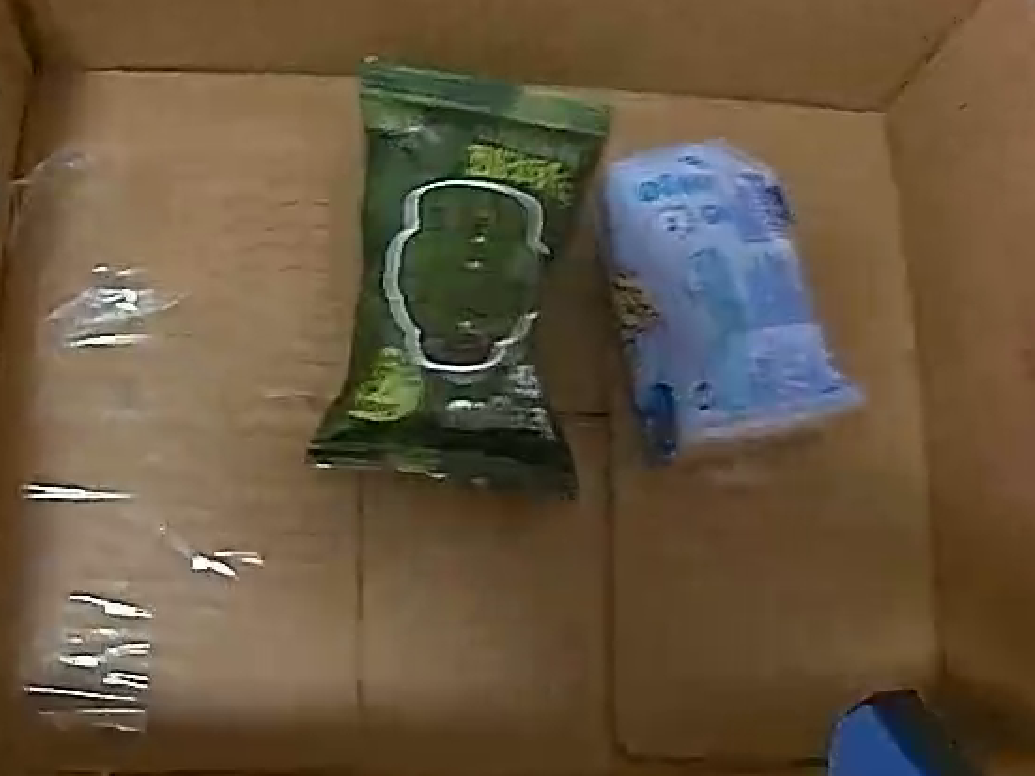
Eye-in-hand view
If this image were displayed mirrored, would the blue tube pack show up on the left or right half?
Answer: Left.
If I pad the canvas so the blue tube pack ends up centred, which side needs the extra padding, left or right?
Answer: Right.
